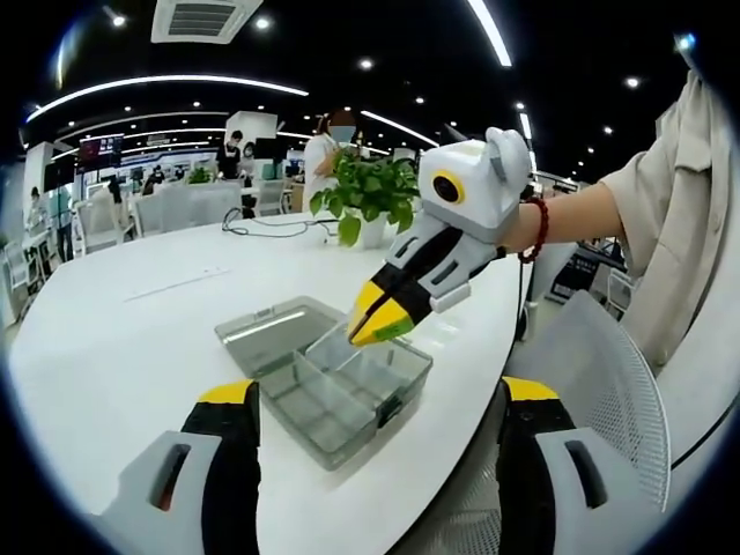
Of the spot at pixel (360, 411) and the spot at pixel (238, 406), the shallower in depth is the spot at pixel (238, 406).
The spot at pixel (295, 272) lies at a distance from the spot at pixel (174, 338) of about 12.7 in.
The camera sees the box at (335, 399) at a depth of 8.2 in.
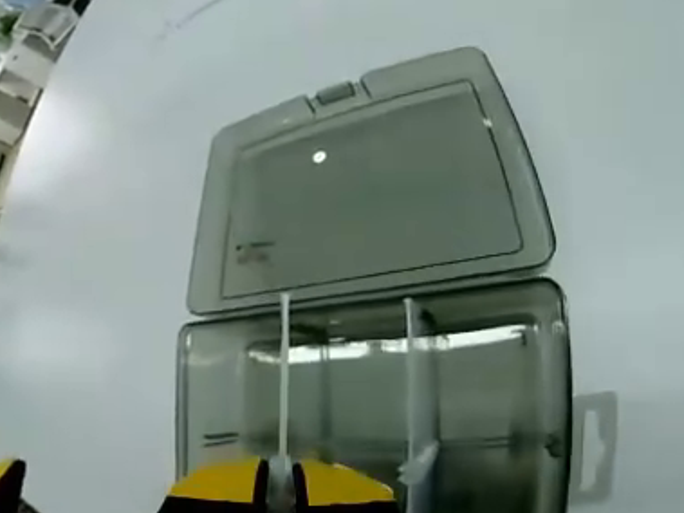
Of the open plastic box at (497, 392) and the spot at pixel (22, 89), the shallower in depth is the open plastic box at (497, 392).
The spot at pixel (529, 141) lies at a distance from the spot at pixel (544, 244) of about 3.1 in.
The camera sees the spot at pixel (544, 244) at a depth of 4.8 in.
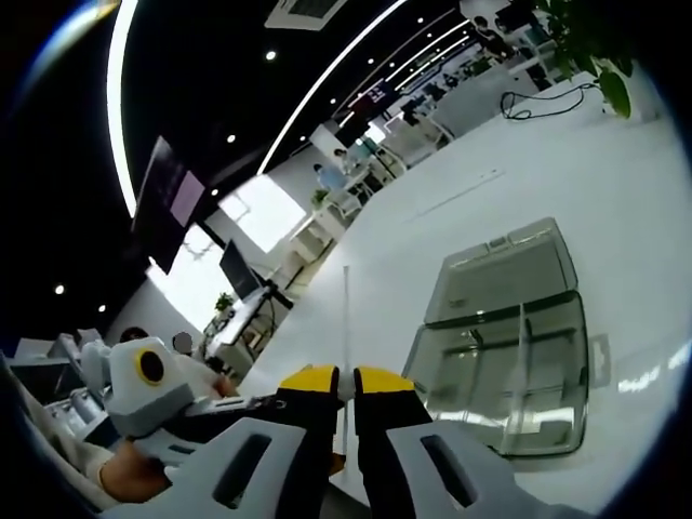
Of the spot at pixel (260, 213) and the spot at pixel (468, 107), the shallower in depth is the spot at pixel (468, 107).
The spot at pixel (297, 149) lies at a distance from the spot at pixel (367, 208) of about 211.3 in.
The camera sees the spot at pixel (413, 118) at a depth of 69.8 in.
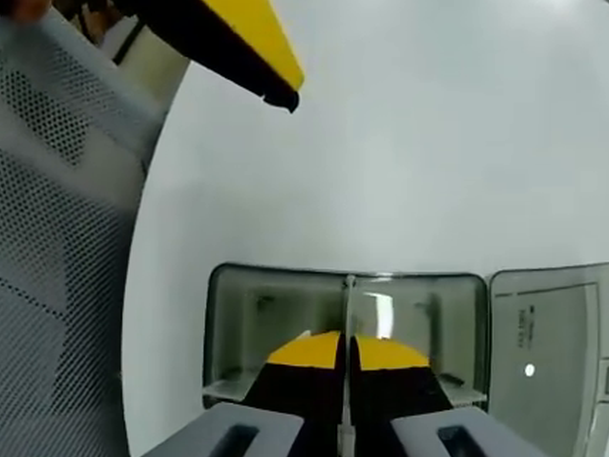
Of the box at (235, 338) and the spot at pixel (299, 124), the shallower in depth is the box at (235, 338).
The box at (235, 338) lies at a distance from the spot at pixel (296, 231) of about 2.7 in.
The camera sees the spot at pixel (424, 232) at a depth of 6.5 in.
